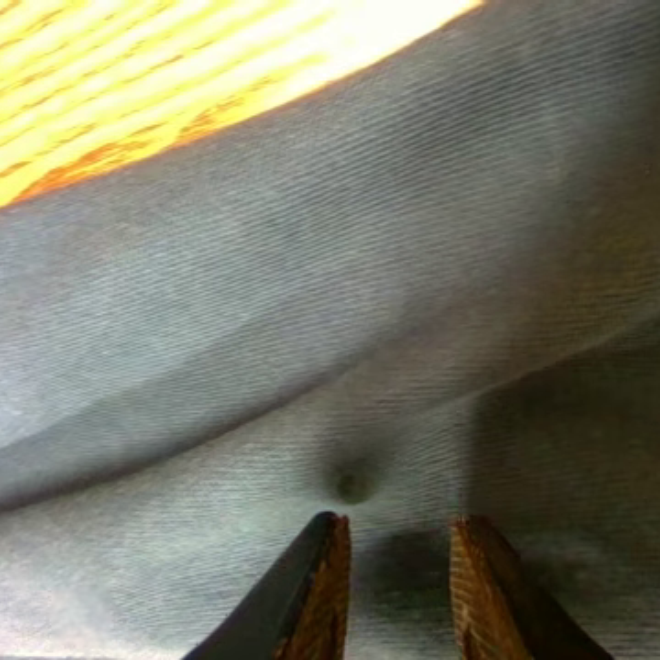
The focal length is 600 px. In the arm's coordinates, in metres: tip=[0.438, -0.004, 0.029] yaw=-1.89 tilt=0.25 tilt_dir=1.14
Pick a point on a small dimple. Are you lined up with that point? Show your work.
Small dimple: pixel (352, 483)
Going straight down, the gripper lands at: (413, 499)
Error right in the picture ≈ -0.012 m
Error up in the picture ≈ 0.001 m
Picture right, in the arm's axes = (cos(yaw), sin(yaw)) = (cos(-1.89), sin(-1.89)) = (-0.314, -0.949)
Picture up, in the arm's axes = (-sin(yaw), cos(yaw)) = (0.949, -0.314)
Move = error right · picture right + error up · picture up = -0.012 · (-0.314, -0.949) + 0.001 · (0.949, -0.314) = (0.005, 0.011) m
Goal = tip + move = (0.438, -0.004) + (0.005, 0.011) = (0.443, 0.007) m
Distance to move = √(0.005² + 0.011²) = 0.012 m
Lined up (within 0.02 m)? 0.012 < 0.02, so yes
